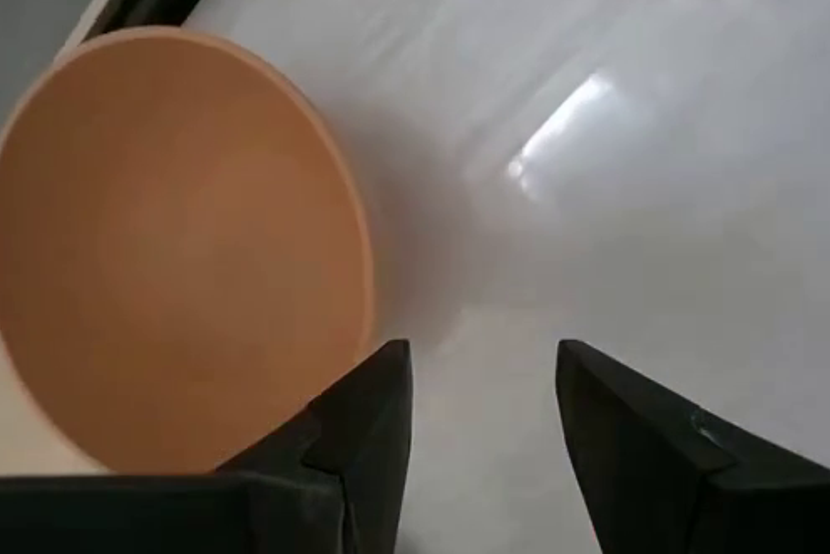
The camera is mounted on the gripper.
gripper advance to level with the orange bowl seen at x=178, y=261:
0.136 metres
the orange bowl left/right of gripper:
left
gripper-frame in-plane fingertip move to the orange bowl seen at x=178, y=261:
left by 0.127 metres / down by 0.024 metres
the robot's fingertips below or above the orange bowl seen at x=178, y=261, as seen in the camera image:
below
